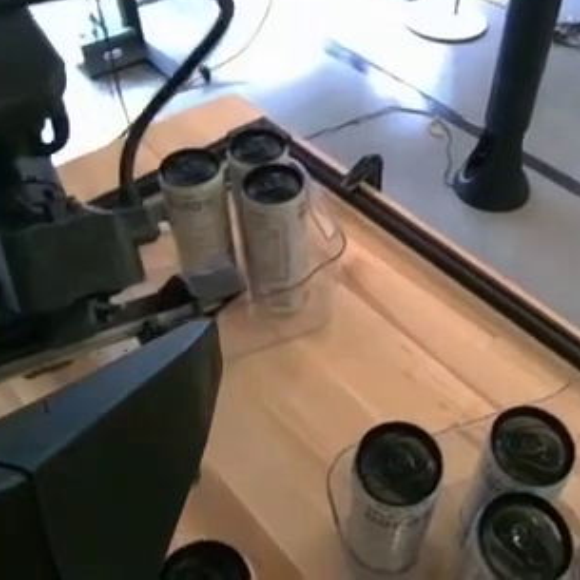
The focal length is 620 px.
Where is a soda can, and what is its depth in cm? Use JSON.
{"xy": [520, 541], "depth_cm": 34.4}
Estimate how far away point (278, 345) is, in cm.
61.6
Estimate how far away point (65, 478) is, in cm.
6.3
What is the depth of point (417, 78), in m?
2.640
